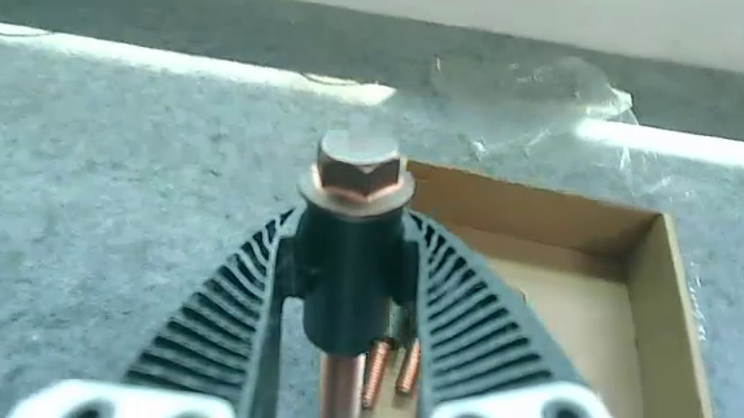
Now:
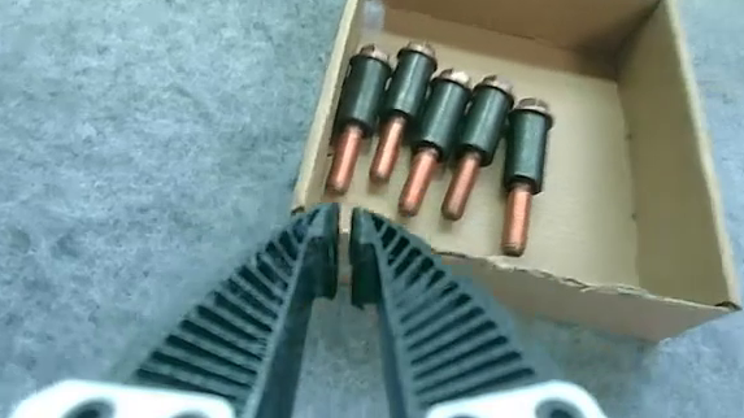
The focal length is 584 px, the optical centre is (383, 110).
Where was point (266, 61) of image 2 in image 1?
hidden
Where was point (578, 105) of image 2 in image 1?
[589, 307]
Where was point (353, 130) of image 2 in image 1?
[381, 345]
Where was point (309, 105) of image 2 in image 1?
hidden
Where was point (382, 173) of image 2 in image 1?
[406, 388]
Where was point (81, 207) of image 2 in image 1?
out of view
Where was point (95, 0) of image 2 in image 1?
[166, 219]
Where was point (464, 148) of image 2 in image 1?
hidden
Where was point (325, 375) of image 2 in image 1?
out of view
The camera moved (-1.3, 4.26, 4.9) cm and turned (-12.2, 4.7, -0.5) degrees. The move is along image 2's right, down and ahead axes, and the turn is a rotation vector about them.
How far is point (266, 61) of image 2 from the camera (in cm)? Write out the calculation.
Match in image 1: hidden, so can't triangulate
Estimated depth ≈ 28.1 cm
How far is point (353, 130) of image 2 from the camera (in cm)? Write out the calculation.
Match in image 1: (381, 345)
Lens distortion: small
With the camera's turn undone = (381, 345) rotated by (12.2, -4.7, 0.5) degrees = (333, 210)
Parallax in y = 210 - 130 = 80 px
Pixels from centre = 210 - 110 = 100 px
Depth = (focal length * move down - pixels from centre * move ahead) / parallax = (584 * 4.26 - 100 * 4.9) / 80 = (2487.84 - 490) / 80 = 1997.84 / 80 = 25.0 cm
